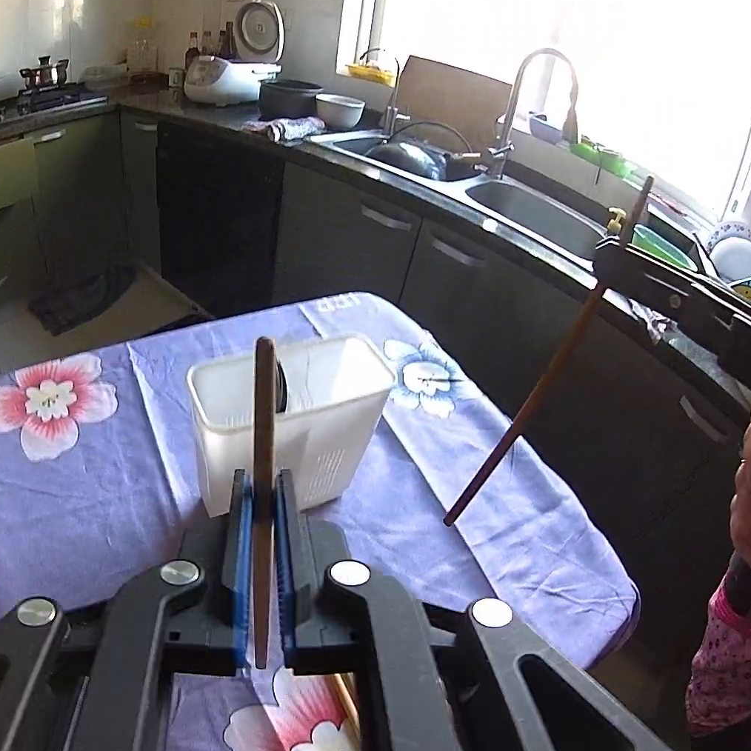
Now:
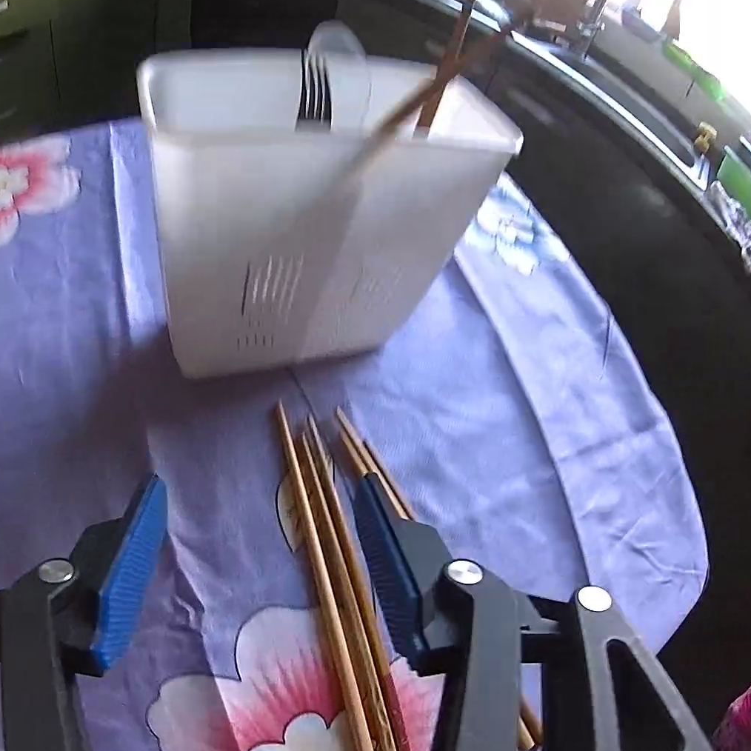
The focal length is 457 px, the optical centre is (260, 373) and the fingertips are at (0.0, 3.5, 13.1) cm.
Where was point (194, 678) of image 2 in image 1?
[250, 708]
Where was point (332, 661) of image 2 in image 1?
[333, 687]
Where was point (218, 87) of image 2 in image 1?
[228, 385]
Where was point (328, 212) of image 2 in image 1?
[293, 444]
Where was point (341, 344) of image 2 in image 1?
[312, 501]
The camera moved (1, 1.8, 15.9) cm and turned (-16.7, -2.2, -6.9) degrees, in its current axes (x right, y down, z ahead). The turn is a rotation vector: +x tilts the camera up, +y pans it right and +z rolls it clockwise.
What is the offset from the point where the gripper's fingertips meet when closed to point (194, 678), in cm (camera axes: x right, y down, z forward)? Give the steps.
In image 1: (250, 708)
Lens distortion: too large to triangulate
Depth by eye ≈ 17.6 cm
Right of the camera ≈ -3.1 cm
Down from the camera ≈ 14.2 cm
From the fingertips = (right, down, depth) - fingertips = (-3.1, 14.2, 17.6) - (0.0, 3.5, 13.1) = (-3.1, 10.7, 4.5) cm
Between the fingers? no
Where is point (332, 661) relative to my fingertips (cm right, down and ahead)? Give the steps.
In image 1: (333, 687)
Lens distortion: too large to triangulate
Depth by eye ≈ 18.7 cm
Right of the camera ≈ 3.4 cm
Down from the camera ≈ 13.9 cm
From the fingertips = (right, down, depth) - fingertips = (3.4, 13.9, 18.7) - (0.0, 3.5, 13.1) = (3.4, 10.4, 5.6) cm
Between the fingers? no
